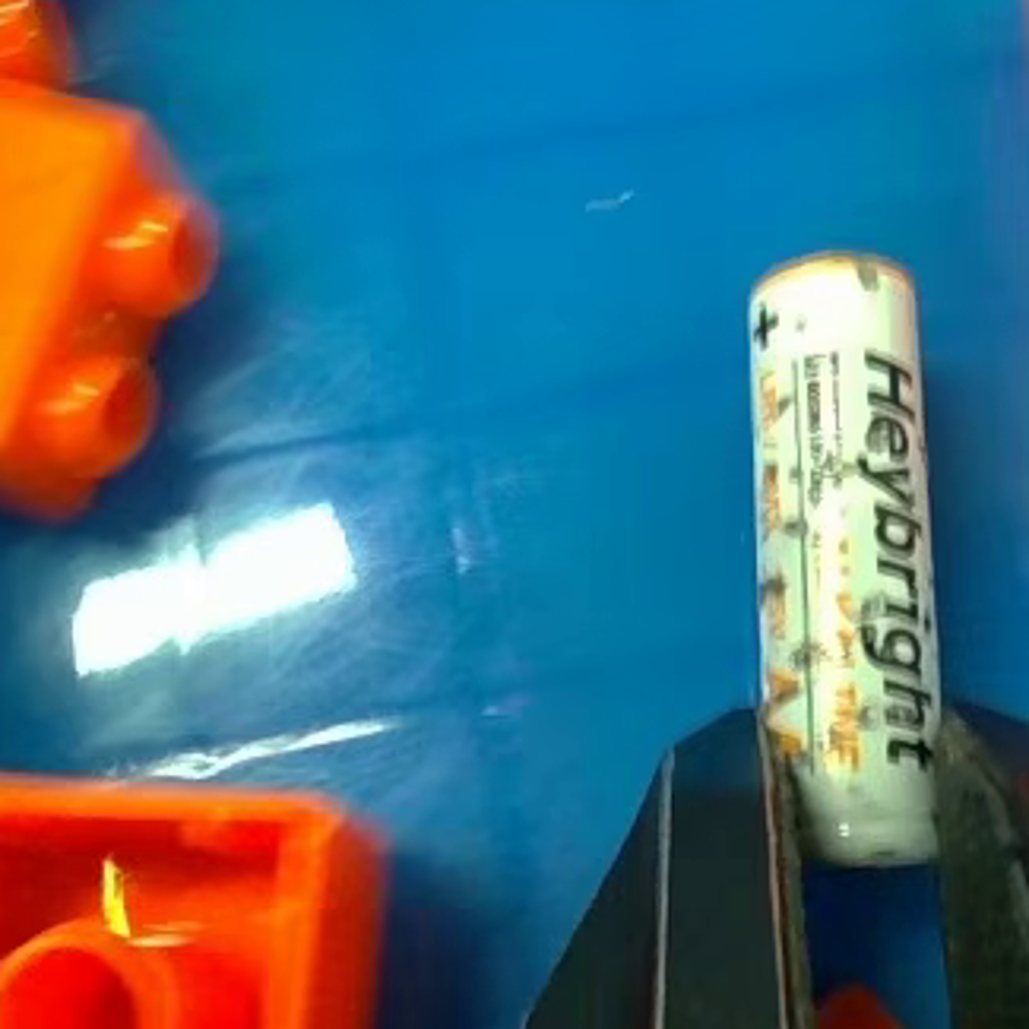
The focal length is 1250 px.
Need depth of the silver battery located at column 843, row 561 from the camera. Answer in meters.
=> 0.099 m
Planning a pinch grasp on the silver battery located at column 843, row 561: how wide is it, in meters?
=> 0.014 m
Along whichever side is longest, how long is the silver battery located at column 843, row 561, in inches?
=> 2.0 in
